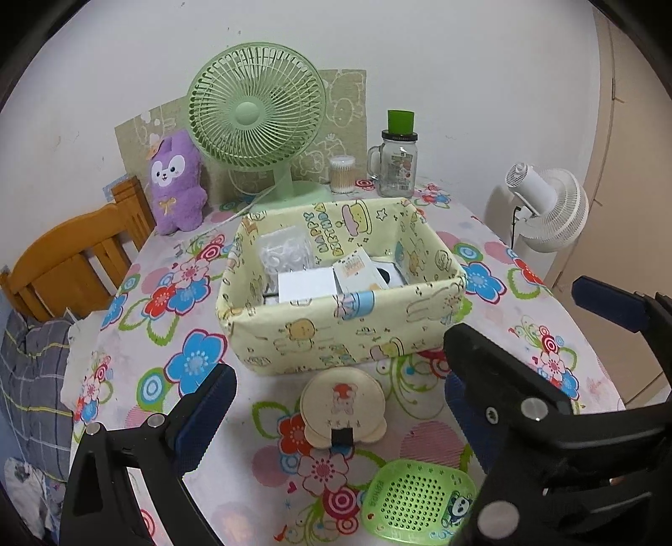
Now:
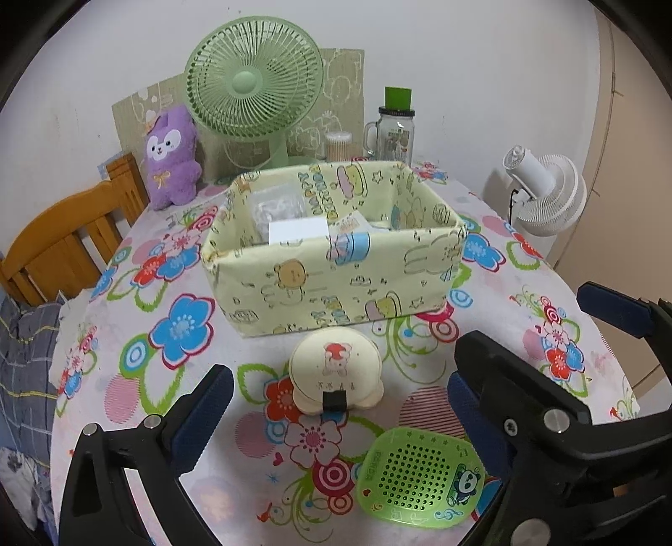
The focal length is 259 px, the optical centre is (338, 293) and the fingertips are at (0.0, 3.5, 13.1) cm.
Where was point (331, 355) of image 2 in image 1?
[338, 394]
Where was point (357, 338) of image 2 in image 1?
[362, 378]
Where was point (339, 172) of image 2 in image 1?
[343, 211]
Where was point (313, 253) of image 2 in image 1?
[322, 312]
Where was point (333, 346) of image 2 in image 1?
[341, 386]
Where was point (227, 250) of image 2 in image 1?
[240, 308]
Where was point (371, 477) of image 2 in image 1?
[374, 503]
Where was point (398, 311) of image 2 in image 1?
[401, 352]
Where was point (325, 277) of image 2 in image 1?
[333, 330]
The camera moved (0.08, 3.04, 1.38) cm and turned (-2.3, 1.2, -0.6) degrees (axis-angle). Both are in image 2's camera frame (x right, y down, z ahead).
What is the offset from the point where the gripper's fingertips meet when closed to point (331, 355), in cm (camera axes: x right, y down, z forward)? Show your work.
In image 1: (338, 394)
Lens distortion: too large to triangulate
Depth by eye ≈ 20.5 cm
Right of the camera = (x - centre x) * depth / focal length = (331 - 338) * 20.5 / 259 = -0.6 cm
Down from the camera = (y - centre y) * depth / focal length = (355 - 293) * 20.5 / 259 = 4.9 cm
From the fingertips = (right, down, depth) - fingertips = (-0.6, 4.9, 20.5) - (0.0, 3.5, 13.1) = (-0.6, 1.4, 7.4) cm
Between the fingers? no
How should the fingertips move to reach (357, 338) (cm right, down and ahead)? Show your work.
In image 1: (362, 378)
Lens distortion: too large to triangulate
Depth by eye ≈ 21.5 cm
Right of the camera = (x - centre x) * depth / focal length = (357 - 338) * 21.5 / 259 = 1.6 cm
Down from the camera = (y - centre y) * depth / focal length = (338 - 293) * 21.5 / 259 = 3.7 cm
From the fingertips = (right, down, depth) - fingertips = (1.6, 3.7, 21.5) - (0.0, 3.5, 13.1) = (1.6, 0.2, 8.4) cm
Between the fingers? no
